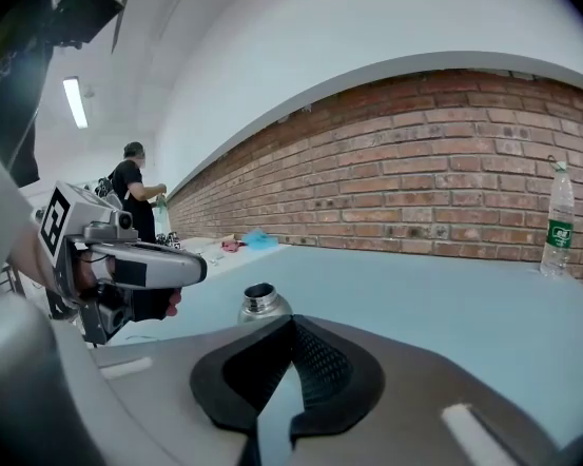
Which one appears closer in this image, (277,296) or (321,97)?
(277,296)

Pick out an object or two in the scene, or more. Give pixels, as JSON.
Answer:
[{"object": "person", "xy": [133, 193]}]

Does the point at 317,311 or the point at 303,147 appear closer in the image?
the point at 317,311

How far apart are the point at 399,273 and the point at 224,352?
1.568 feet

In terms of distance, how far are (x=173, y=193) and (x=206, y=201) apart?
1.164m

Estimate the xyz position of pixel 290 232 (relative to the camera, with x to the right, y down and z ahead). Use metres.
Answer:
(-0.006, -0.003, 0.846)

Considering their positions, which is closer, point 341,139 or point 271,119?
point 341,139

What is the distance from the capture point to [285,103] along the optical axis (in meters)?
0.585

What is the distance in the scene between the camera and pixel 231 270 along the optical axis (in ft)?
1.900

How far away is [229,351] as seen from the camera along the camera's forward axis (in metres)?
0.062

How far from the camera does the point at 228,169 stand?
1.125 m

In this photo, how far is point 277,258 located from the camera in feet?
2.166

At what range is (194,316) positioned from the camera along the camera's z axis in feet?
1.019

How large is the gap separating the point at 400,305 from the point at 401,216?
1.168 ft

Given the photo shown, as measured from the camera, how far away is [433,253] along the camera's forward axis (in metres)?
0.446

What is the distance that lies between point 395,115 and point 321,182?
0.395 meters

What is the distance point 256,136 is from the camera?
87.8 cm

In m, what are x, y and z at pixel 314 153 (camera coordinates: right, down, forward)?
(0.102, -0.356, 0.676)
